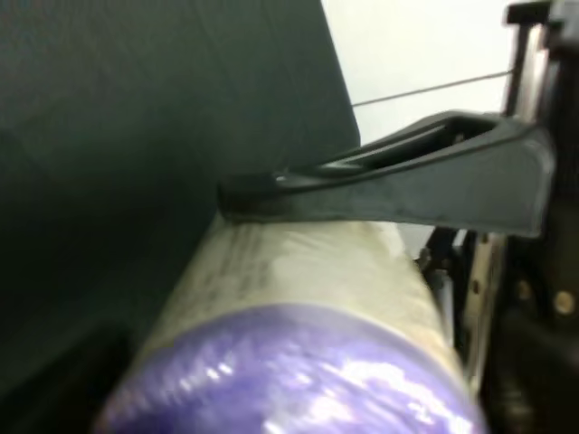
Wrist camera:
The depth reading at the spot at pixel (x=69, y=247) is 0.344 m.
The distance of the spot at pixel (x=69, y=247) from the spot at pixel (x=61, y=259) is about 0.009 m.
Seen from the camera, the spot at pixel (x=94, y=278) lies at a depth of 0.358 m.
